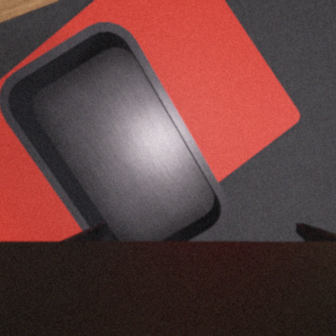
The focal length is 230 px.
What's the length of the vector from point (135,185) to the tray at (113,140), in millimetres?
Roughly 55 mm
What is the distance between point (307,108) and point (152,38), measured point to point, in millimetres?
Roughly 184 mm
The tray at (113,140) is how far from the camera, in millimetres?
Roughly 256 mm
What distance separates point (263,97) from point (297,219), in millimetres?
Roughly 148 mm
